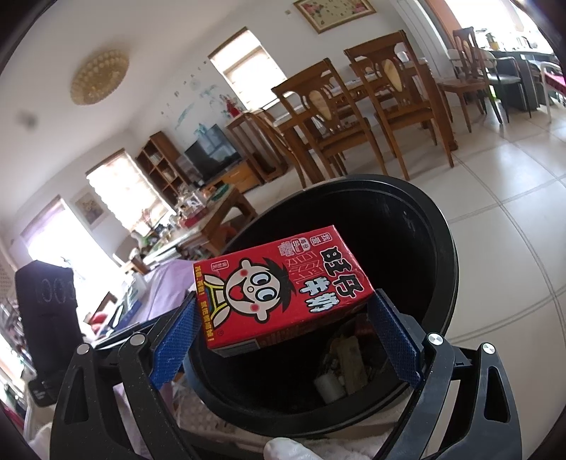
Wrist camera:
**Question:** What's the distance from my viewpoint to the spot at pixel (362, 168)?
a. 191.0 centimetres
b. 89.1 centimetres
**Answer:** a

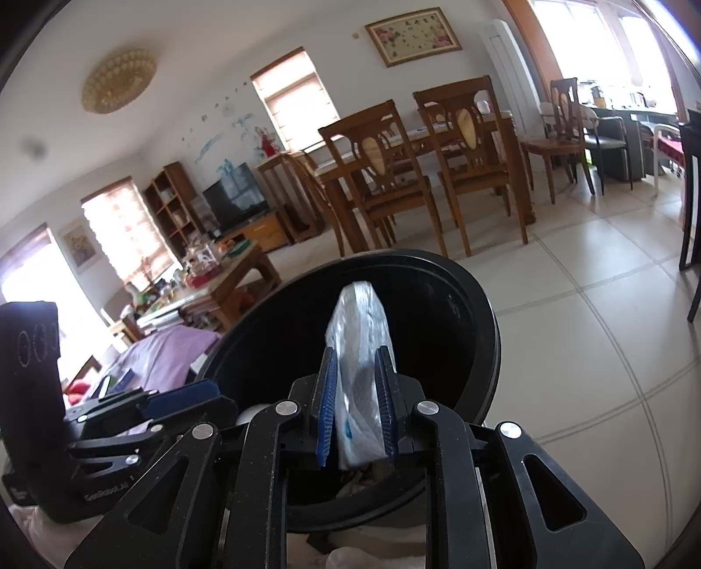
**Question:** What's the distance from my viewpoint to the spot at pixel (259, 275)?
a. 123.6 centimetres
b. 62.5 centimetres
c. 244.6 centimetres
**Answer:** c

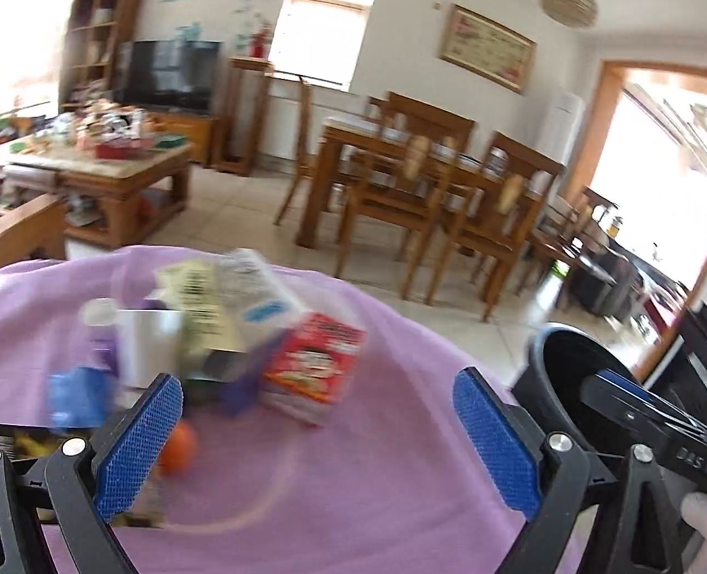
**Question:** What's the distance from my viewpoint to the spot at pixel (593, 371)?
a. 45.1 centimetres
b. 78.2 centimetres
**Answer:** a

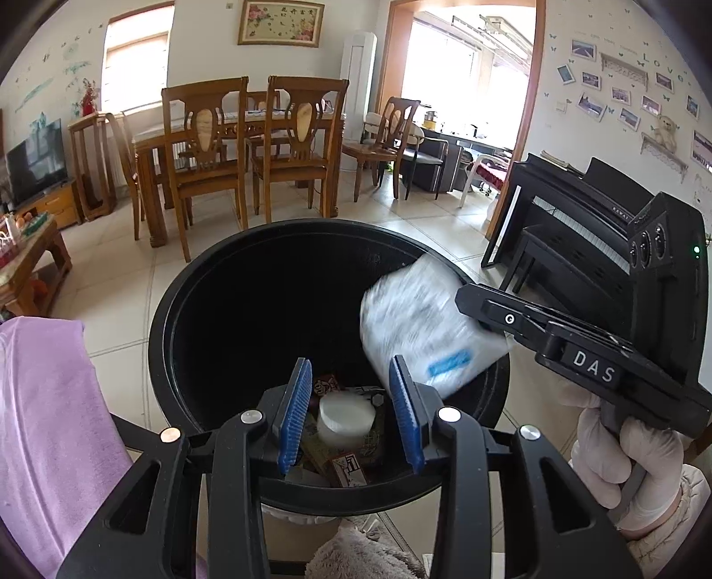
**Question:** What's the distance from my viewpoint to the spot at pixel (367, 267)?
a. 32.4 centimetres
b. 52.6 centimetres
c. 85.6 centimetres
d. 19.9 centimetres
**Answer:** a

